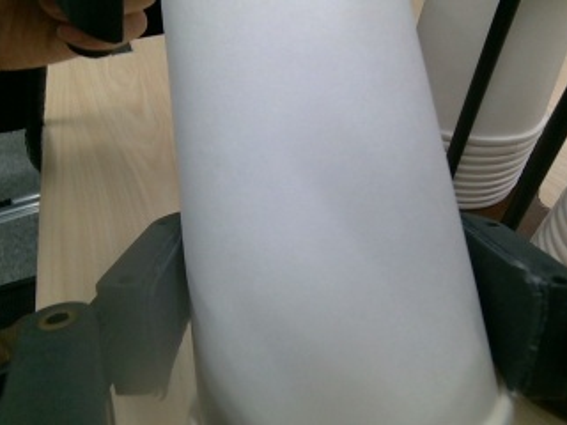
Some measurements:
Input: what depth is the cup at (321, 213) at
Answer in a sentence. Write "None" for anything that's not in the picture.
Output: The image puts the cup at (321, 213) at a depth of 5.6 cm.
